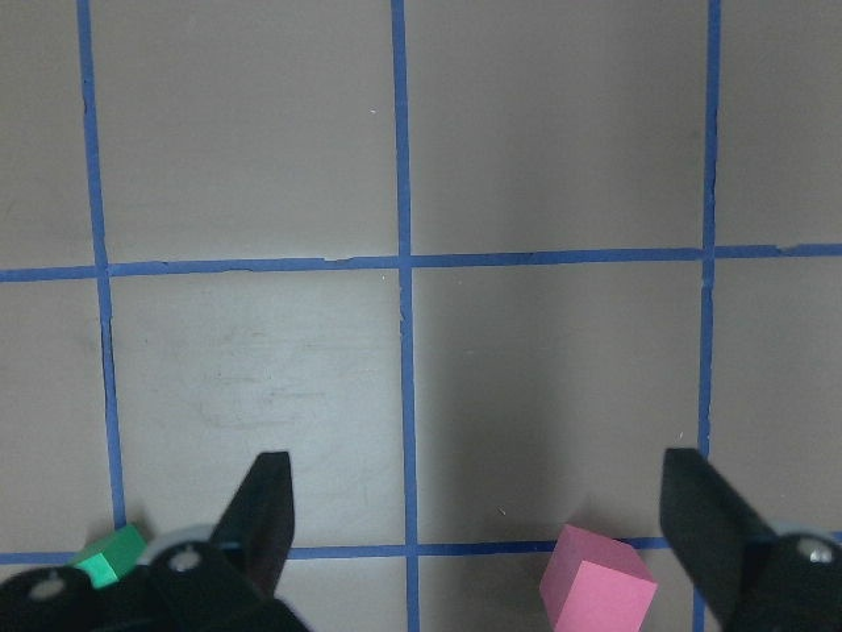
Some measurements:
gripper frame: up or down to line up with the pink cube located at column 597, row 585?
Go down.
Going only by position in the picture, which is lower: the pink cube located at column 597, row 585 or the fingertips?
The pink cube located at column 597, row 585 is lower in the picture.
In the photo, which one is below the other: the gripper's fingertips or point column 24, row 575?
Point column 24, row 575 appears below the gripper's fingertips in the photo.
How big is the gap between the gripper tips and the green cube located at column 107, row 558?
41.2 cm away.
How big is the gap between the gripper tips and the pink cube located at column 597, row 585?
34.3 cm away.
